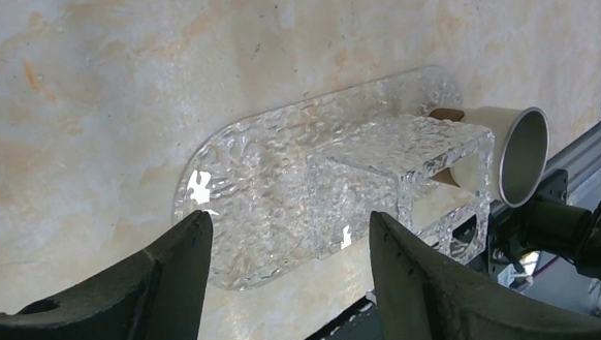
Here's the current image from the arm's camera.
### What's the z-distance of point (503, 121) from the camera?
32.7 cm

### Pick the farther one: point (154, 33) or point (1, 142).
point (154, 33)

### Roughly how much farther back than point (231, 14) is point (593, 254)?
21.6 cm

